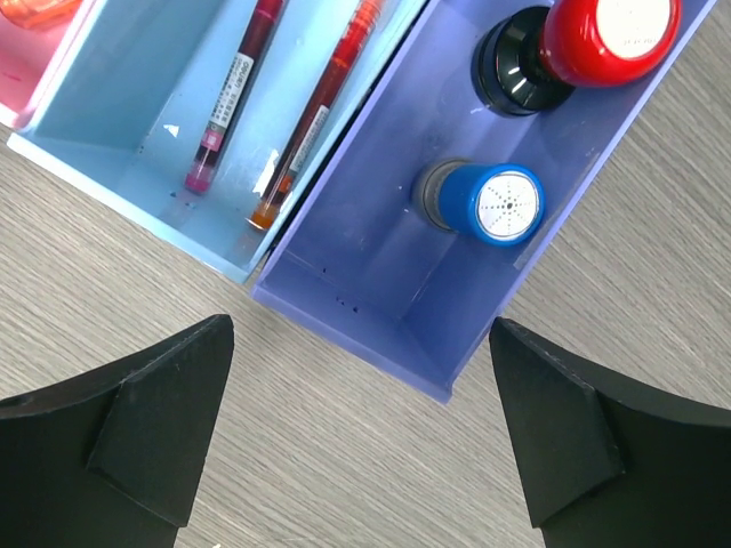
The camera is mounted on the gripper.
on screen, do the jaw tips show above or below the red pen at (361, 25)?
Below

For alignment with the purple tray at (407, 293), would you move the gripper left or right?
Right

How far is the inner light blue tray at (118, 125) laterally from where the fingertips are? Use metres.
0.092 m to the left

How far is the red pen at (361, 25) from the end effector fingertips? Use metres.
About 0.129 m

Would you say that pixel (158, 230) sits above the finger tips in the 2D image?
Yes

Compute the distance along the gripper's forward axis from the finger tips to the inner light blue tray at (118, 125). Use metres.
About 0.068 m

